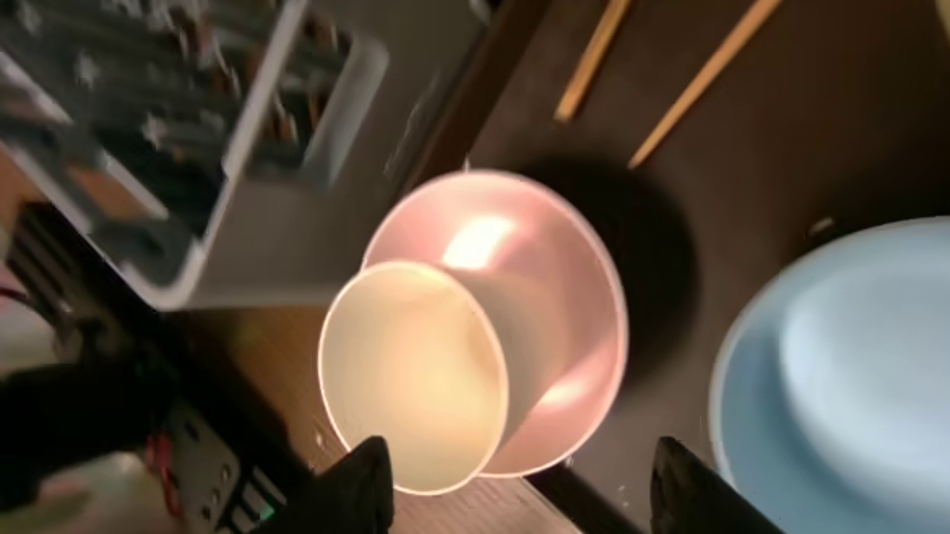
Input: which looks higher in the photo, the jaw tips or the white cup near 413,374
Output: In the photo, the white cup near 413,374 appears higher than the jaw tips.
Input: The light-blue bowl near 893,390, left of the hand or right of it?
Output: That's right.
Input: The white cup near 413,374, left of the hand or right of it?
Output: That's left.
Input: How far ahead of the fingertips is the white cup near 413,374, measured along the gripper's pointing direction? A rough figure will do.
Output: 0.09 m.
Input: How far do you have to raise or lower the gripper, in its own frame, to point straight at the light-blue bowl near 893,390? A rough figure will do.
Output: Shift 0.04 m down.
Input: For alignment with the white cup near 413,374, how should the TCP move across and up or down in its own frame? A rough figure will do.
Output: The gripper should go 0.04 m left and 0.04 m down.
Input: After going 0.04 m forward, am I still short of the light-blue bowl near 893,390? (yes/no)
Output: yes
